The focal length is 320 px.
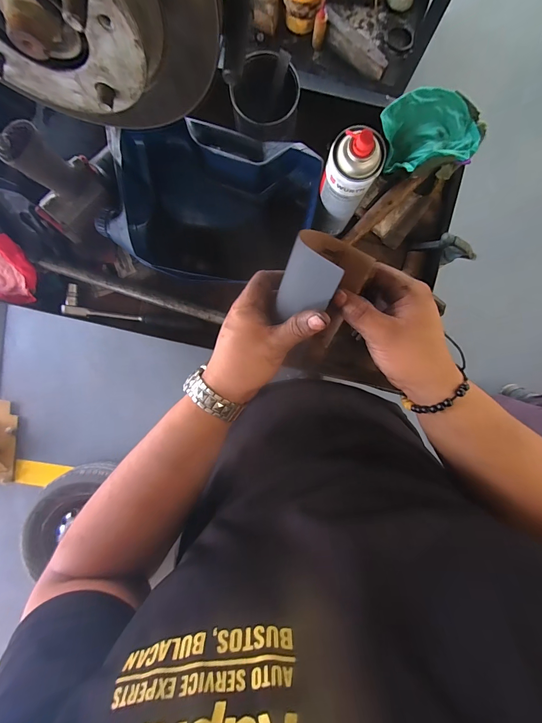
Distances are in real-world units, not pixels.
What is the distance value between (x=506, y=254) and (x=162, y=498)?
2.021 m

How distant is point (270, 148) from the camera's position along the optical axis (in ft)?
1.504

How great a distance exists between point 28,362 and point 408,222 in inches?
60.33

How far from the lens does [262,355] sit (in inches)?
10.89

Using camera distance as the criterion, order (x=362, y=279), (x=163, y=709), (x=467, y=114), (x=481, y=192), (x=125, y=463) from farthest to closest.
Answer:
(x=481, y=192), (x=467, y=114), (x=125, y=463), (x=362, y=279), (x=163, y=709)

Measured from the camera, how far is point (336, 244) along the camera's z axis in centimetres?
27.3

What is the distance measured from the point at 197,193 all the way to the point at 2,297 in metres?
0.384

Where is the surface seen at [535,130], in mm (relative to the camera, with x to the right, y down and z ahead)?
(1185, -1036, 1415)

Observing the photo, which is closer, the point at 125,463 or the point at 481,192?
the point at 125,463

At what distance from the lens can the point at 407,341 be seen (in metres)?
0.258

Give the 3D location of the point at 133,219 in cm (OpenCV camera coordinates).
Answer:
(-23.2, -24.0, 53.2)

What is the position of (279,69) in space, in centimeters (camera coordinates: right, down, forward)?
(1.3, -42.7, 46.3)

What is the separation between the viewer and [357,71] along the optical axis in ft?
4.038

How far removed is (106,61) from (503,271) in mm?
1999

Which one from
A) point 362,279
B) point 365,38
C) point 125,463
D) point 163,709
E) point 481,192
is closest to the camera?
point 163,709

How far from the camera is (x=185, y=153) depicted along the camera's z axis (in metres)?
0.517

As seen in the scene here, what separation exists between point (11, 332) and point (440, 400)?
64.52 inches

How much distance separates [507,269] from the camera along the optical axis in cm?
165.5

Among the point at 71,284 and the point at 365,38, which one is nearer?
the point at 71,284

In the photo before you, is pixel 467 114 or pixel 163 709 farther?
pixel 467 114

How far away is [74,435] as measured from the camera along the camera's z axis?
1414mm

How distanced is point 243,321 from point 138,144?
432 millimetres

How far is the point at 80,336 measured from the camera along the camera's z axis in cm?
130.3
